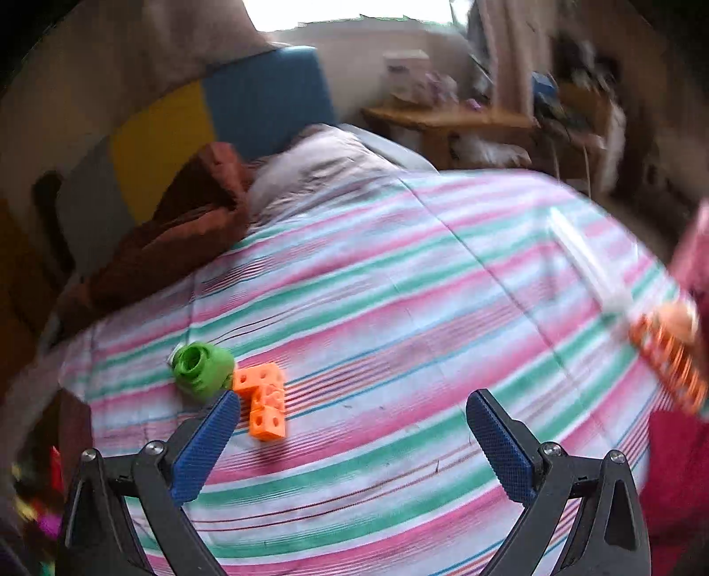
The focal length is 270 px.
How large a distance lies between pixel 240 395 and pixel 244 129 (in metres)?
0.796

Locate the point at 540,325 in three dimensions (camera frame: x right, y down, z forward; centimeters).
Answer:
(17.2, 1.5, 20.7)

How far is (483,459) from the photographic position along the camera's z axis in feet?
0.497

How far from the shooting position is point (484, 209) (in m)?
0.331

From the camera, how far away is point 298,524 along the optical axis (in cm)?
14.2

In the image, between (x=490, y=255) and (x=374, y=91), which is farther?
(x=374, y=91)

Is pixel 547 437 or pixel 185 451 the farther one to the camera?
pixel 547 437

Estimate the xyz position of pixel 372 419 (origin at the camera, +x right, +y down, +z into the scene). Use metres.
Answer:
(0.015, 0.080, 0.188)

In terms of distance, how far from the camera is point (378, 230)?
0.329 metres

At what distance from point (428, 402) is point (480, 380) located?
0.045 m

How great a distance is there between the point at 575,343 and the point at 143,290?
546 millimetres

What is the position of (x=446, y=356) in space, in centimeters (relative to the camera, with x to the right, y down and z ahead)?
(7.6, 3.8, 21.0)

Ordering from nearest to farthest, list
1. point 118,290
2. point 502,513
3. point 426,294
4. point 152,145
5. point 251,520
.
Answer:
point 502,513
point 251,520
point 426,294
point 118,290
point 152,145

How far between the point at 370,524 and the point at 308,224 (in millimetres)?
353

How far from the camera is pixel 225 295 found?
30.2 cm

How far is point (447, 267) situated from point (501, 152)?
0.769 m

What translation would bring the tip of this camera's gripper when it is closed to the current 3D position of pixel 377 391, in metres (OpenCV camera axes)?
(0.018, 0.026, 0.073)

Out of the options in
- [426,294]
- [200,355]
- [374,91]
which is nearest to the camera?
[200,355]

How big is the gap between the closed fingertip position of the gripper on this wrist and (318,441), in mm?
85

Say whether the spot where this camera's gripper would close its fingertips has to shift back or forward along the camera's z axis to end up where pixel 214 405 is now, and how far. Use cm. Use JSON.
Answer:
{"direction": "back", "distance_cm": 3.8}

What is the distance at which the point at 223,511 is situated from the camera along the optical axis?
149 millimetres

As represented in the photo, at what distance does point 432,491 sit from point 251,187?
63.1 cm

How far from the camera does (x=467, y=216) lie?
32.4 centimetres

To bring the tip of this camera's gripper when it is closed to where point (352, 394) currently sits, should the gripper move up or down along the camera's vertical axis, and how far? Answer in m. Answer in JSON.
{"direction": "down", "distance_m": 0.029}

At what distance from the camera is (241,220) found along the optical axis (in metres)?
0.314

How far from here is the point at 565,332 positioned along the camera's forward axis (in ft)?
0.644

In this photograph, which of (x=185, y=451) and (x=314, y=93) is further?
(x=314, y=93)
